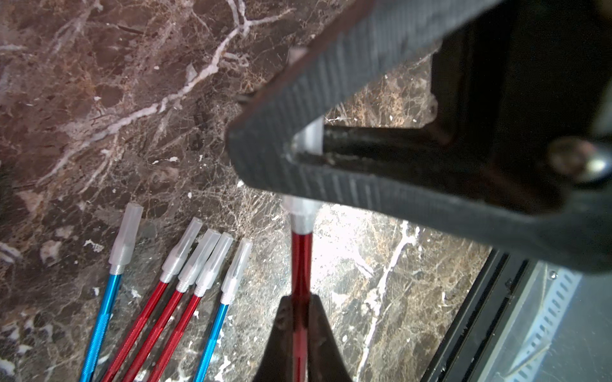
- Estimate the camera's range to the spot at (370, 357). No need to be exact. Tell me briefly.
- Looks like 21 cm.
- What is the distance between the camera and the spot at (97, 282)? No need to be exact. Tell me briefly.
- 16 cm.
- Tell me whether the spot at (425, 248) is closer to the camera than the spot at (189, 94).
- Nope.
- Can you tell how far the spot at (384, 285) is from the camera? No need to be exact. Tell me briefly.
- About 21 cm from the camera.
